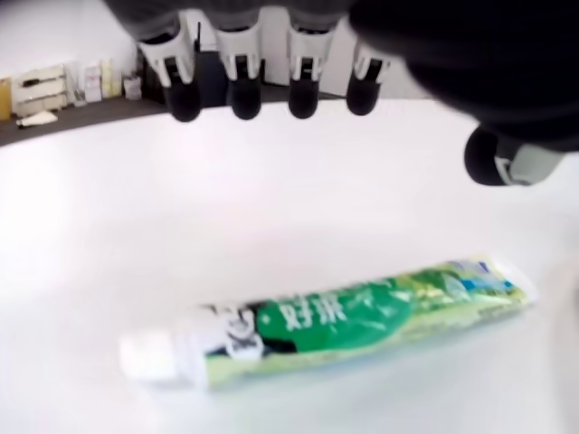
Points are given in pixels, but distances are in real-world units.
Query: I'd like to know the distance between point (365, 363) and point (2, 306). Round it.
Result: Approx. 0.2 meters.
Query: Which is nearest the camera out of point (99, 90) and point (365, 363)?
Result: Point (365, 363).
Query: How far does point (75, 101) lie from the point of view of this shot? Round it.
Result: Approx. 5.1 meters.
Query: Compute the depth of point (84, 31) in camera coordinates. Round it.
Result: Approx. 4.7 meters.
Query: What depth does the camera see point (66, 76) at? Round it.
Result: Approx. 4.8 meters.
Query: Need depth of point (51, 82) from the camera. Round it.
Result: Approx. 4.6 meters.
